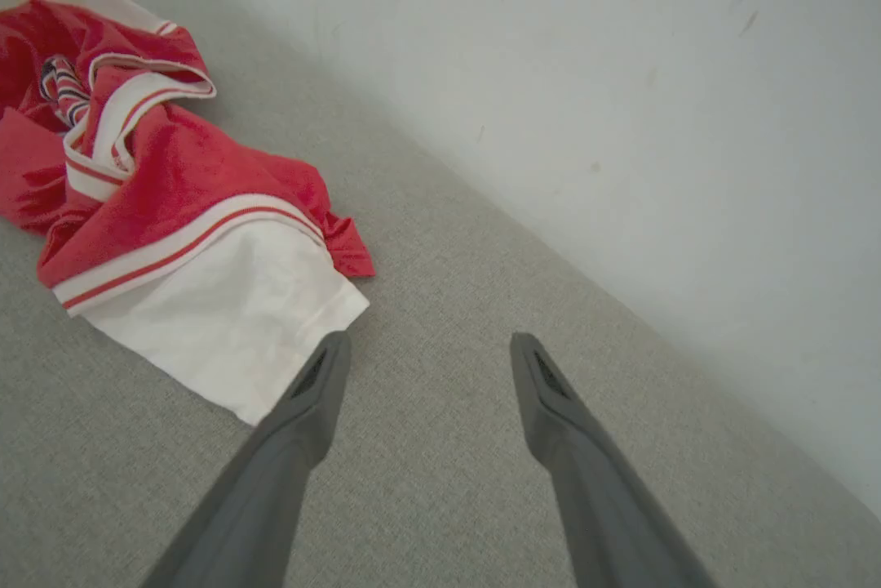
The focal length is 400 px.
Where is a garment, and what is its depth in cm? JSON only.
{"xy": [200, 256], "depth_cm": 21.3}
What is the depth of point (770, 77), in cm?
27.4
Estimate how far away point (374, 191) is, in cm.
33.4
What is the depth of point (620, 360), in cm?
31.8
